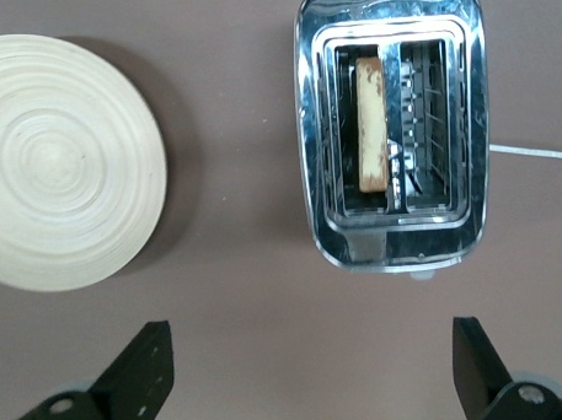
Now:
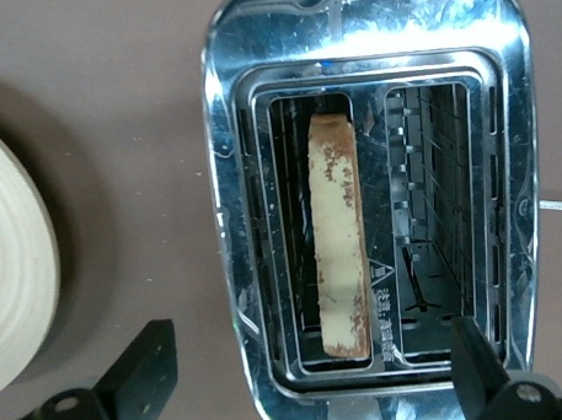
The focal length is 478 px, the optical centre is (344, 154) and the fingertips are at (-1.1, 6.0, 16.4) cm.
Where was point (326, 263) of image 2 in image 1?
[366, 124]
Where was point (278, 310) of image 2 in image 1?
[332, 174]
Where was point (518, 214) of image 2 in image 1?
[476, 119]
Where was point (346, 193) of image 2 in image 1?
[378, 89]
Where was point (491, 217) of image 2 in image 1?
[460, 120]
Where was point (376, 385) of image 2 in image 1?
[389, 224]
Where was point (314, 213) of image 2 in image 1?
[359, 101]
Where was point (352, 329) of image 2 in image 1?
[379, 164]
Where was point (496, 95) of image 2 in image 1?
[463, 47]
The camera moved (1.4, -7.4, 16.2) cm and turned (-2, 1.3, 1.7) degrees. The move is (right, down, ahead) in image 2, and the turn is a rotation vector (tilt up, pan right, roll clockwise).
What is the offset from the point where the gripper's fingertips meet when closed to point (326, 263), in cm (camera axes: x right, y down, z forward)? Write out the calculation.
In image 1: (366, 124)
Lens distortion: small
Without the rotation = (366, 124) rotated by (2, -1.3, -1.7) degrees = (354, 107)
Disparity in y = 107 - 263 = -156 px
Pixels from centre = 107 - 154 = -47 px
Depth = (focal length * move down - pixels from centre * move ahead) / disparity = (478 * (-7.4) - (-47) * 16.2) / (-156) = (-3537.2 - (-761.4)) / (-156) = -2775.8 / (-156) = 17.8 cm
Right of the camera = (x - centre x) * depth / focal length = (326 - 344) * 17.8 / 478 = -0.7 cm
Down from the camera = (y - centre y) * depth / focal length = (263 - 154) * 17.8 / 478 = 4.1 cm
From the fingertips = (right, down, depth) - fingertips = (-0.7, 4.1, 17.8) - (-1.1, 6.0, 16.4) = (0.4, -1.9, 1.4) cm
If I closed now, would that point be between the fingertips? no
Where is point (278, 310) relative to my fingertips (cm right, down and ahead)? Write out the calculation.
In image 1: (332, 174)
Lens distortion: small
Without the rotation = (332, 174) rotated by (2, -1.3, -1.7) degrees = (322, 158)
Disparity in y = 158 - 310 = -152 px
Pixels from centre = 158 - 154 = 4 px
Depth = (focal length * move down - pixels from centre * move ahead) / disparity = (478 * (-7.4) - 4 * 16.2) / (-152) = (-3537.2 - 64.8) / (-152) = -3602 / (-152) = 23.7 cm
Right of the camera = (x - centre x) * depth / focal length = (278 - 344) * 23.7 / 478 = -3.3 cm
Down from the camera = (y - centre y) * depth / focal length = (310 - 154) * 23.7 / 478 = 7.7 cm
From the fingertips = (right, down, depth) - fingertips = (-3.3, 7.7, 23.7) - (-1.1, 6.0, 16.4) = (-2.2, 1.7, 7.3) cm
If I closed now, would that point be between the fingertips? no
